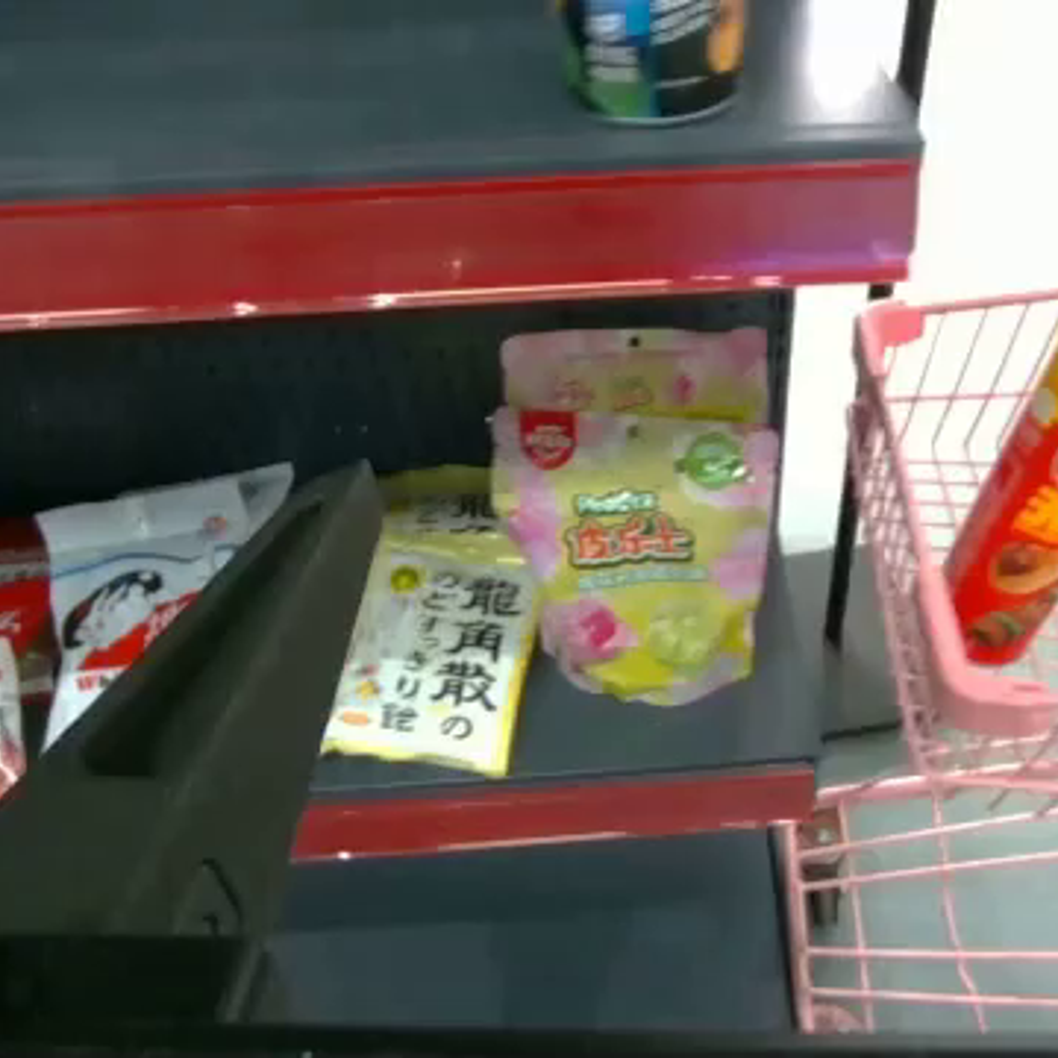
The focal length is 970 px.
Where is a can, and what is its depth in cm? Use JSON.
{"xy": [656, 48], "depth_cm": 32.4}
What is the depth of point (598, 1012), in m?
0.916
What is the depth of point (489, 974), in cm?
94.4
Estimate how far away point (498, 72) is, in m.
0.380
